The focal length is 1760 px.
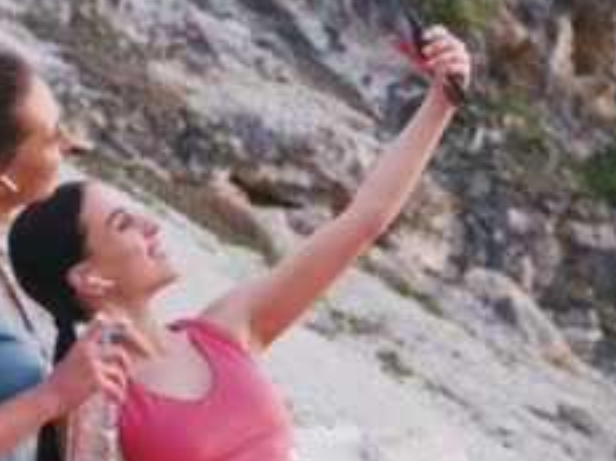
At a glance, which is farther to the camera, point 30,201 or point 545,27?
point 545,27

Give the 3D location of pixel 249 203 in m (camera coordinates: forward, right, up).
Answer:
(43.24, -1.43, 0.65)

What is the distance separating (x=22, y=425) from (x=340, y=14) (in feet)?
166

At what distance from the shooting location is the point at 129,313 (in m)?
5.45

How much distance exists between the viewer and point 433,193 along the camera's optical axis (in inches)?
1882

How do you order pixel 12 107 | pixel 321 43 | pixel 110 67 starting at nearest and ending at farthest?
1. pixel 12 107
2. pixel 110 67
3. pixel 321 43

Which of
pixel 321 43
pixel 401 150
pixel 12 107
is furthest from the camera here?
pixel 321 43

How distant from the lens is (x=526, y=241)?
49.9 m

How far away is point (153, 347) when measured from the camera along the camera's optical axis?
548 centimetres

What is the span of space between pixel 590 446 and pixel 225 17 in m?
22.4

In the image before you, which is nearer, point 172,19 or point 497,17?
point 172,19

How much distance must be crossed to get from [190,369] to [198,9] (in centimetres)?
4708

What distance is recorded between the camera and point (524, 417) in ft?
111

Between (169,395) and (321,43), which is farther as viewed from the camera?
(321,43)

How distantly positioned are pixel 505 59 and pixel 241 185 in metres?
16.5

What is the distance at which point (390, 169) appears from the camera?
6453mm

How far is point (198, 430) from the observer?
5377mm

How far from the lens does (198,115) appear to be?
145 feet

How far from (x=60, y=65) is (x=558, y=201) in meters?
16.8

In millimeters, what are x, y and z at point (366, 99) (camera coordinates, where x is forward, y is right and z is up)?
(51874, 1730, 3850)

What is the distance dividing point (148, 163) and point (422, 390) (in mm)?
11810

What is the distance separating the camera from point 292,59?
52.1 metres

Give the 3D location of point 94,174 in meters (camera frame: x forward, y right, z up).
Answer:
(37.63, -4.53, 1.19)
